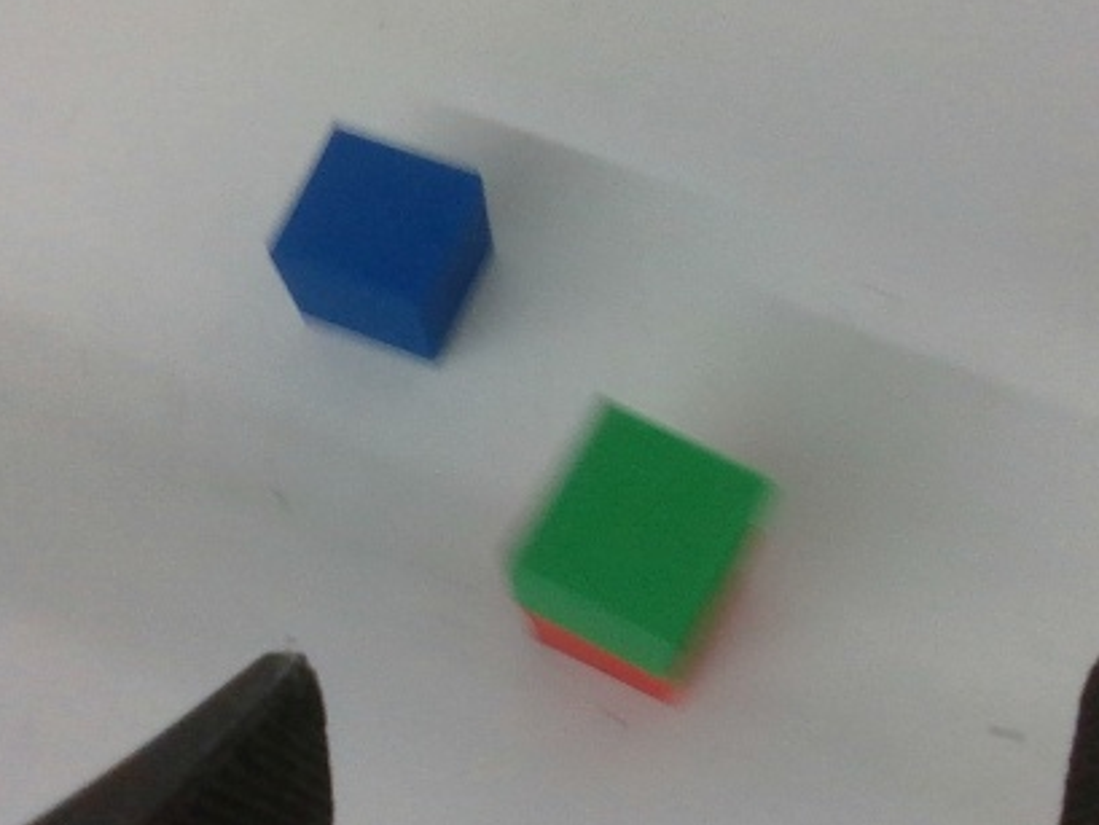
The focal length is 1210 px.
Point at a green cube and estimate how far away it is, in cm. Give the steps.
Pixel: (643, 528)
Edge pixels: (547, 505), (722, 593)
Span in pixels = √((722 − 547)² + (593 − 505)²) = 196 px
Physical span ≈ 4.6 cm
Depth = focal length × physical span / span in pixels = 1210 × 4.6 / 196 = 28.4 cm
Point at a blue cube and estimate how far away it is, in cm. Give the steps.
Pixel: (380, 251)
Edge pixels: (353, 330), (413, 154)
Span in pixels = √((413 − 353)² + (330 − 154)²) = 186 px
Physical span ≈ 5.9 cm
Depth = focal length × physical span / span in pixels = 1210 × 5.9 / 186 = 38.4 cm
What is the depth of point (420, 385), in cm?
40.3
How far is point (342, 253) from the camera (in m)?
0.363
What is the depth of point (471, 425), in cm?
39.8
